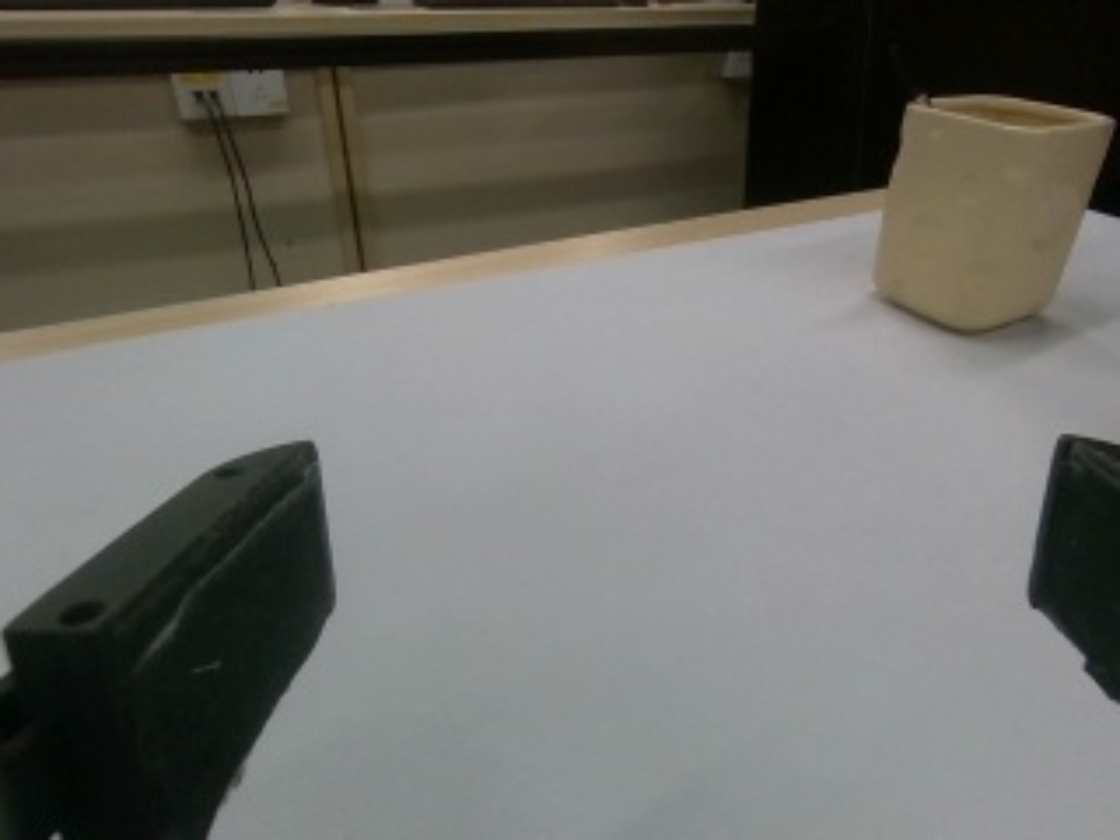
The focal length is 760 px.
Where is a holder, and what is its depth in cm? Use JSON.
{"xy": [995, 211], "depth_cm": 37.1}
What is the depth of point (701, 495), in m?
0.284
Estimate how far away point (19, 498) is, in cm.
27.1
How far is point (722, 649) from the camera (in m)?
0.222
